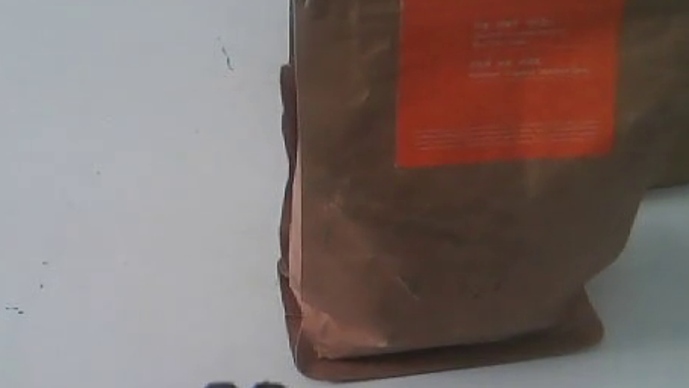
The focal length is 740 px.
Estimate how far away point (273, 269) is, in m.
0.317
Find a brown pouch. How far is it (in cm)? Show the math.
Location: (497, 76)
Endpoints: (286, 144), (674, 144)
Size in pixels = 674 - 286 = 388 px
Actual size: about 11.1 cm
Distance from the camera = focal length * actual size / size in pixels = 740 * 11.1 / 388 = 21.2 cm
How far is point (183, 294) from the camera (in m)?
0.307
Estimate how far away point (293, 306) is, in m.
0.297
